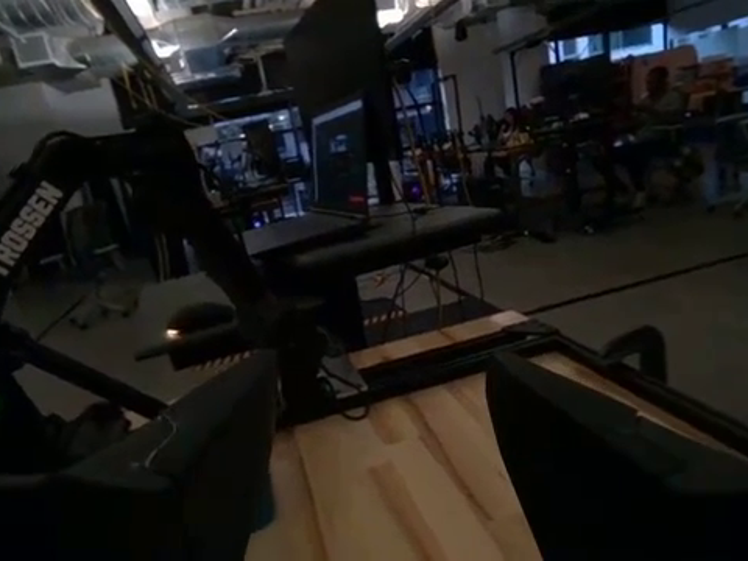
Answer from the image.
What's the along-axis gap between the gripper tips and the arm lettered TROSSEN near <17, 231>?
roughly 0.307 meters
Looking at the image, does the arm lettered TROSSEN near <17, 231> sit to the right of the end effector?
no
